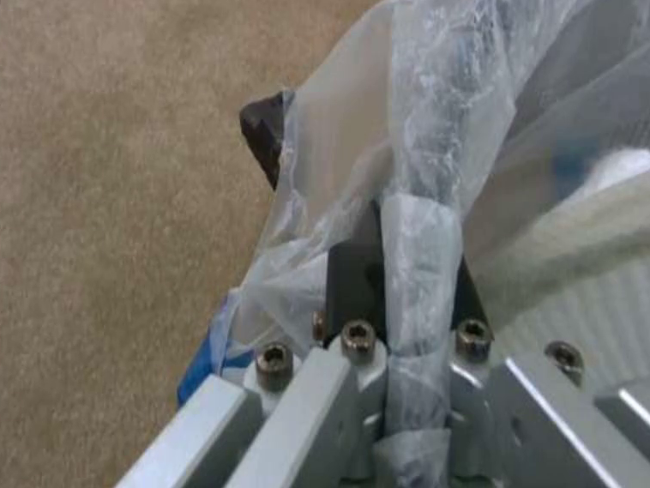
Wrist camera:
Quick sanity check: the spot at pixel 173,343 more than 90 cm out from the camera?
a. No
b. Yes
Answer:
a
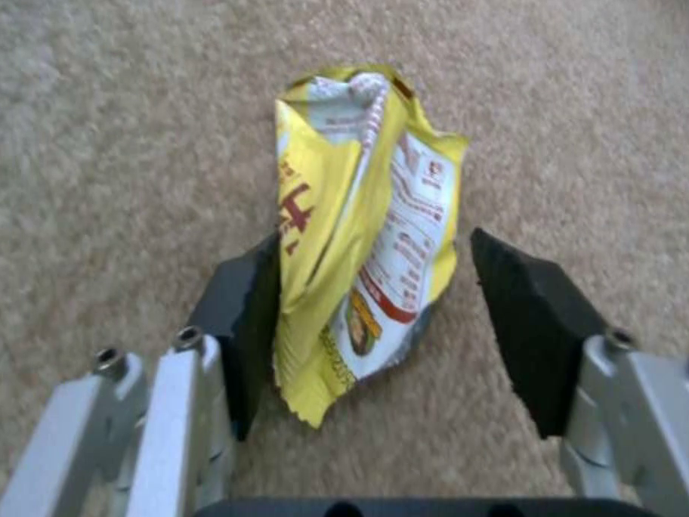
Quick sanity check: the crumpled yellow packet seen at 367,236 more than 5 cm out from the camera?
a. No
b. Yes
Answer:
b
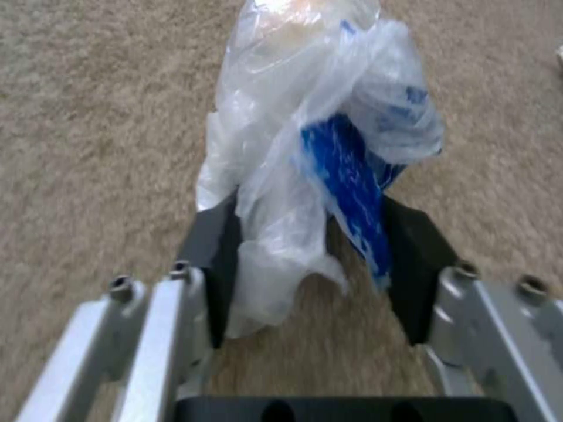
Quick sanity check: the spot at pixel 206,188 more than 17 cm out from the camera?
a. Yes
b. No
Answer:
b
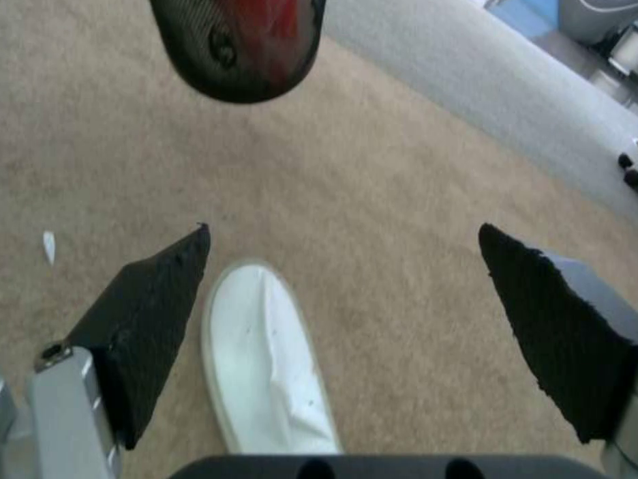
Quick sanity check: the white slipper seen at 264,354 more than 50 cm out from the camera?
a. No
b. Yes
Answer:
a
